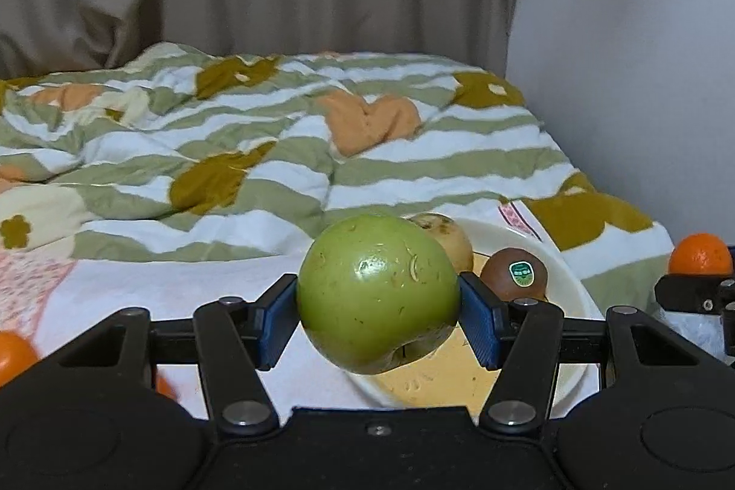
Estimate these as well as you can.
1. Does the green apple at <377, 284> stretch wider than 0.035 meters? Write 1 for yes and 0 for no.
1
